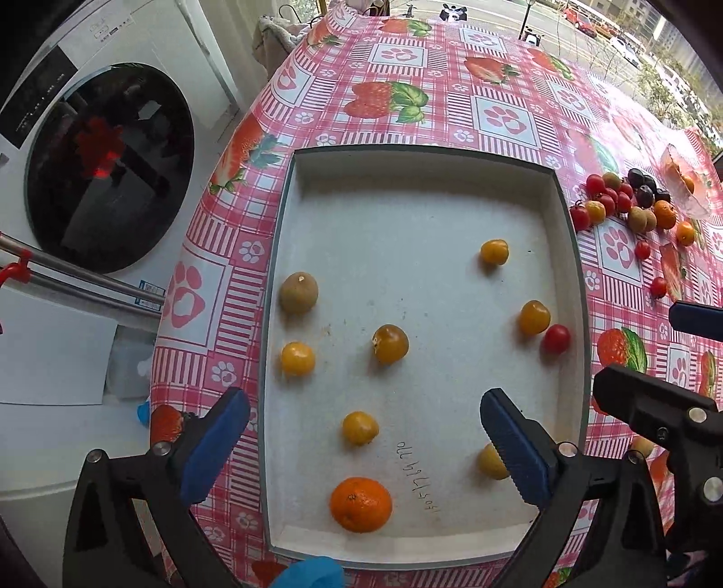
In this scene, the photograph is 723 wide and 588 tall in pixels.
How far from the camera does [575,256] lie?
0.16 m

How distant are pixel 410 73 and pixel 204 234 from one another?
0.30 m

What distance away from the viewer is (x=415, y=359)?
181 millimetres

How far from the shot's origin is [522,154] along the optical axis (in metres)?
0.21

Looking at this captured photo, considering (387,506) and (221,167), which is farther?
(221,167)

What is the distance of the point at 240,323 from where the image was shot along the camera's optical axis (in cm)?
19.4

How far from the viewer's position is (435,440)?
169 mm

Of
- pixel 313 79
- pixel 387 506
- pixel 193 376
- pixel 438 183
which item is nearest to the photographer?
pixel 387 506

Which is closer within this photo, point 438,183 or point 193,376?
point 193,376

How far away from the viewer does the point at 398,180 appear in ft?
0.68

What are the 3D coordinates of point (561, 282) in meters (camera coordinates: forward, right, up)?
(0.176, 0.153, 0.021)

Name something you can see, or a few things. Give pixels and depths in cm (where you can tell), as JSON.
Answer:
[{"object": "amber tomato", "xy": [390, 344], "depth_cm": 16.6}, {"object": "tangerine", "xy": [360, 505], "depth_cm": 13.5}, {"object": "shallow white tray", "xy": [407, 253], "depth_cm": 19.6}, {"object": "washing machine", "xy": [104, 168]}, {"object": "red cherry tomato", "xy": [556, 338], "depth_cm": 16.3}]

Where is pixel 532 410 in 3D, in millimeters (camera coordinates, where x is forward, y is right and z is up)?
(167, 123, -74)

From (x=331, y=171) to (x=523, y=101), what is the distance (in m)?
0.27

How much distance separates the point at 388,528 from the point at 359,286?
180mm

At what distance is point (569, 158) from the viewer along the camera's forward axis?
0.21m

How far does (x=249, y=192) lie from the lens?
0.20m

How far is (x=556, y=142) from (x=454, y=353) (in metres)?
0.27
